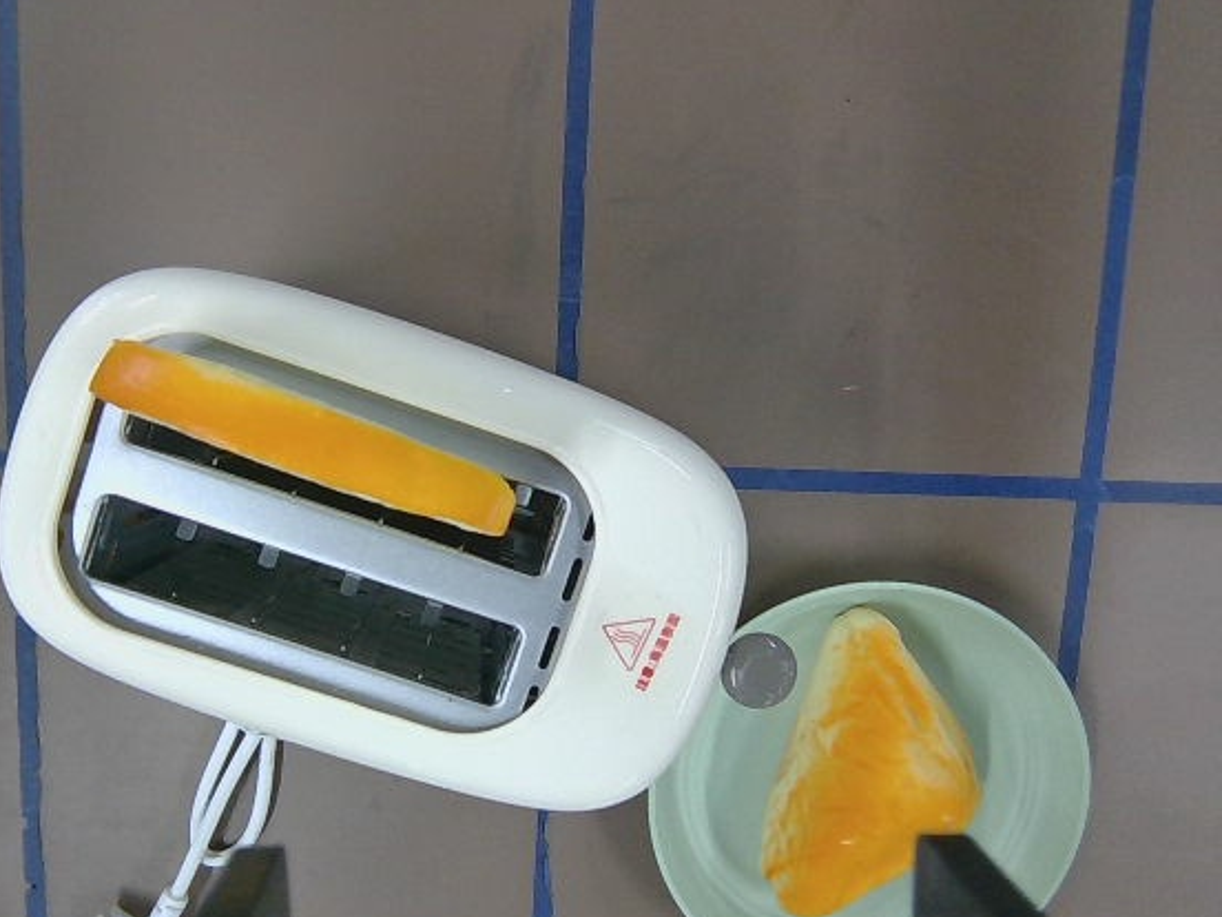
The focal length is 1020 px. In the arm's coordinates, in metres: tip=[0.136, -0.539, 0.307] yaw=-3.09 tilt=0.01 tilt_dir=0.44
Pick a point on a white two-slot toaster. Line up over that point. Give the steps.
White two-slot toaster: at (536, 665)
Going straight down, the gripper lands at: (563, 640)
Offset right in the image ≈ -0.008 m
Offset up in the image ≈ -0.009 m
Image right, in the arm's axes = (cos(yaw), sin(yaw)) = (cos(-3.09), sin(-3.09)) = (-0.999, -0.052)
Image up, in the arm's axes = (-sin(yaw), cos(yaw)) = (0.052, -0.999)
Move = offset right × image right + offset up × image up = -0.008 × (-0.999, -0.052) + (-0.009) × (0.052, -0.999) = (0.008, 0.009) m
New position = tip + move = (0.136, -0.539) + (0.008, 0.009) = (0.144, -0.530) m
Length of the move = √(0.008² + 0.009²) = 0.012 m
Lined up before moving (within 0.02 m)? 0.012 < 0.02, so yes
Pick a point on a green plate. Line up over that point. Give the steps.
Green plate: at (1003, 687)
Going straight down, the gripper lands at: (563, 640)
Offset right in the image ≈ 0.207 m
Offset up in the image ≈ -0.066 m
Image right, in the arm's axes = (cos(yaw), sin(yaw)) = (cos(-3.09), sin(-3.09)) = (-0.999, -0.052)
Image up, in the arm's axes = (-sin(yaw), cos(yaw)) = (0.052, -0.999)
Move = offset right × image right + offset up × image up = 0.207 × (-0.999, -0.052) + (-0.066) × (0.052, -0.999) = (-0.210, 0.055) m
New position = tip + move = (0.136, -0.539) + (-0.210, 0.055) = (-0.074, -0.484) m
Length of the move = √((-0.210)² + 0.055²) = 0.217 m
Lined up before moving (within 0.02 m)? 0.217 ≥ 0.02, so no
